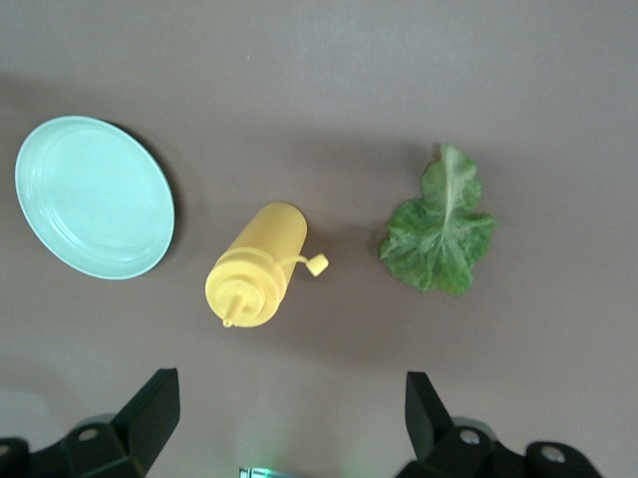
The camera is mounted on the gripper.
> For a 20 cm opening, is the green lettuce leaf narrow enough?
Options: No | Yes
Yes
> So how long's the green lettuce leaf?
Options: 3.8 cm | 15.3 cm | 6.0 cm | 9.6 cm
15.3 cm
> Looking at this photo, what's the depth of the green lettuce leaf?
Options: 25.7 cm | 42.0 cm
42.0 cm
> Which of the mint green plate or the yellow squeeze bottle is the shorter distance from the camera?
Options: the mint green plate | the yellow squeeze bottle
the yellow squeeze bottle
